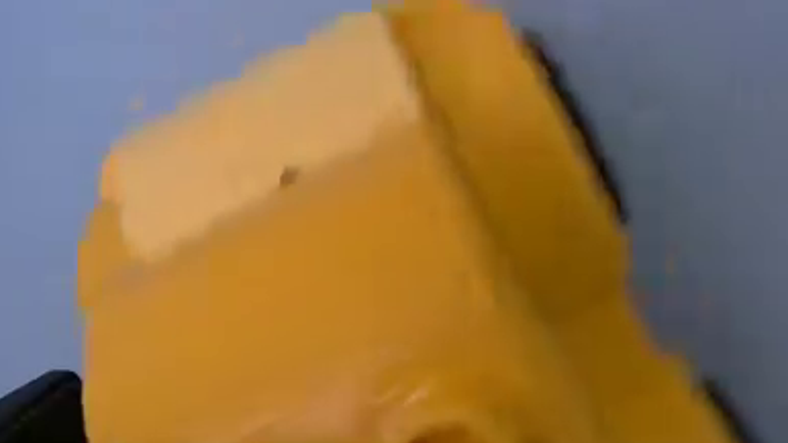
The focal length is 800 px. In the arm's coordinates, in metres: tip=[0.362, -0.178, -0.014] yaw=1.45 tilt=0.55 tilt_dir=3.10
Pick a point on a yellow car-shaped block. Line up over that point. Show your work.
Yellow car-shaped block: at (376, 374)
Where the gripper would land: (477, 413)
Gap right in the picture ≈ -0.006 m
Gap up in the picture ≈ 0.012 m
Picture right, in the arm's axes = (cos(yaw), sin(yaw)) = (cos(1.45), sin(1.45)) = (0.121, 0.993)
Picture up, in the arm's axes = (-sin(yaw), cos(yaw)) = (-0.993, 0.121)
Move = gap right × picture right + gap up × picture up = -0.006 × (0.121, 0.993) + 0.012 × (-0.993, 0.121) = (-0.013, -0.005) m
Goal = tip + move = (0.362, -0.178) + (-0.013, -0.005) = (0.349, -0.183) m
Length of the move = √((-0.013)² + (-0.005)²) = 0.014 m
Lined up to begin with (within 0.02 m)? 0.014 < 0.02, so yes
